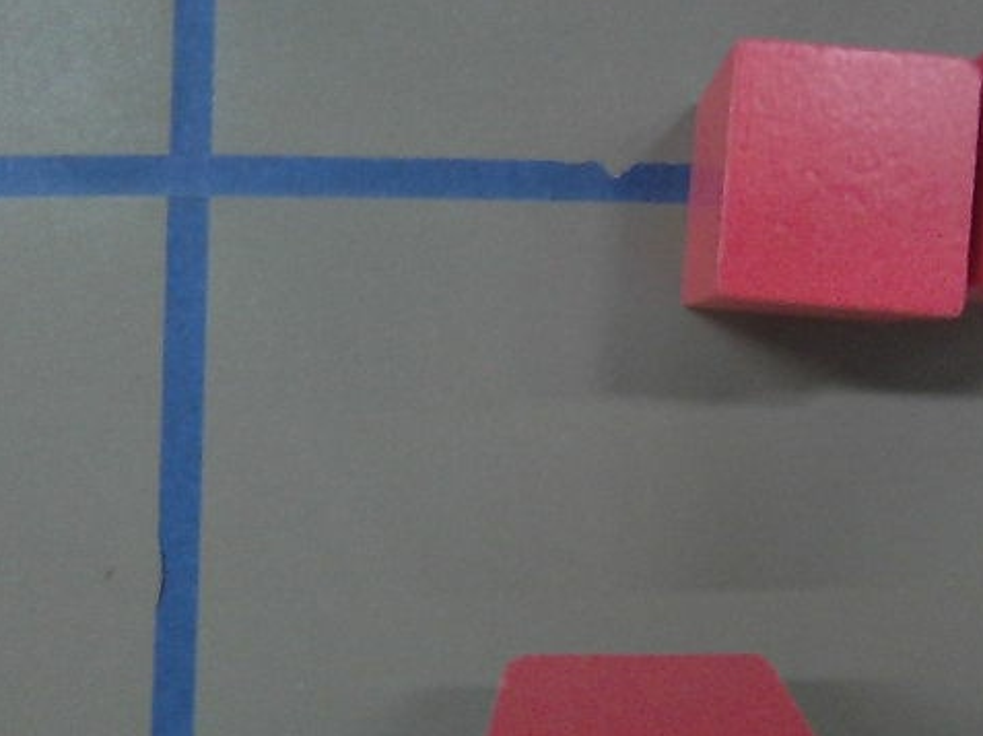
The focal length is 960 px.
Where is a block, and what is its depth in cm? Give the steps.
Location: (835, 153)
Edges: (822, 314), (841, 49)
Size in pixels = sqrt((841 - 822)^2 + (314 - 49)^2) = 266 px
Real size: about 5.3 cm
Distance = focal length * real size / size in pixels = 960 * 5.3 / 266 = 19.1 cm
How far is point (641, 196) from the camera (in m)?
0.239
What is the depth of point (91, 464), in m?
0.233
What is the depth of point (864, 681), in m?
0.236
